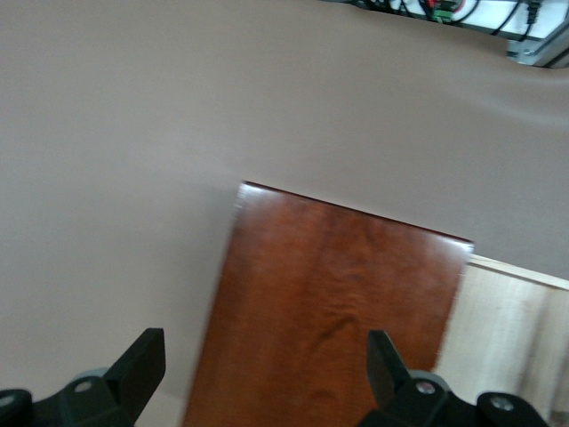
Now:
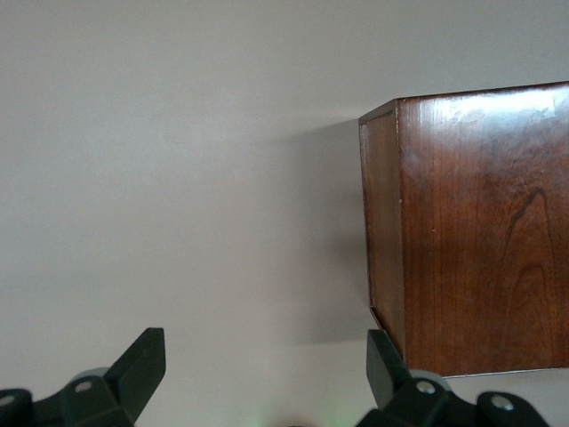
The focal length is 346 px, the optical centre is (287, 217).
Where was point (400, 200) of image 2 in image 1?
[220, 275]
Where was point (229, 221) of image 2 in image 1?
[135, 241]
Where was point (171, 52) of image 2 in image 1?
[143, 83]
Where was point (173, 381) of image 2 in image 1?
[30, 370]
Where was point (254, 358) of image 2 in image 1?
hidden
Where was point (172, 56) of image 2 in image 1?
[142, 86]
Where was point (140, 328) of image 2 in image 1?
[24, 307]
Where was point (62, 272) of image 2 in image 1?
out of view
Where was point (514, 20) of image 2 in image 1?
[448, 156]
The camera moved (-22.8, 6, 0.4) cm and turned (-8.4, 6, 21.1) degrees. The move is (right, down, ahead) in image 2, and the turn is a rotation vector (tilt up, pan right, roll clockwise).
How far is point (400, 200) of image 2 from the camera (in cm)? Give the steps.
Same point in image 1: (220, 275)
Lens distortion: small
Corrected for the turn = (220, 275) rotated by (8.4, -6, -21.1) degrees = (200, 252)
Parallax in x = 200 − 400 = -200 px
Pixels from centre = 200 − 287 = -87 px
Depth = (focal length × move right − pixels from centre × move ahead) / parallax = (346 × (-22.8) − (-87) × 0.4) / (-200) = (-7888.8 − (-34.8)) / (-200) = -7854 / (-200) = 39.3 cm
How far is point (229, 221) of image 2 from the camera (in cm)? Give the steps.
Same point in image 1: (135, 241)
Lens distortion: small
Corrected for the turn = (135, 241) rotated by (8.4, -6, -21.1) degrees = (103, 253)
Parallax in x = 103 − 229 = -126 px
Pixels from centre = 103 − 287 = -184 px
Depth = (focal length × move right − pixels from centre × move ahead) / parallax = (346 × (-22.8) − (-184) × 0.4) / (-126) = (-7888.8 − (-73.6)) / (-126) = -7815.2 / (-126) = 62.0 cm
